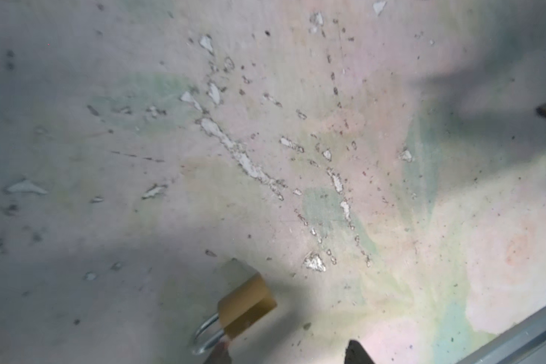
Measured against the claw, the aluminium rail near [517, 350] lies right.
